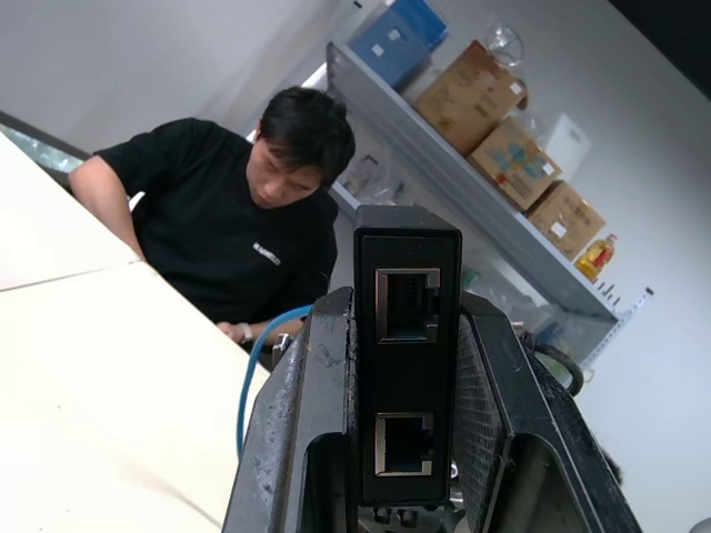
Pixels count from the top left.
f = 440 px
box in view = yes
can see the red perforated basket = no
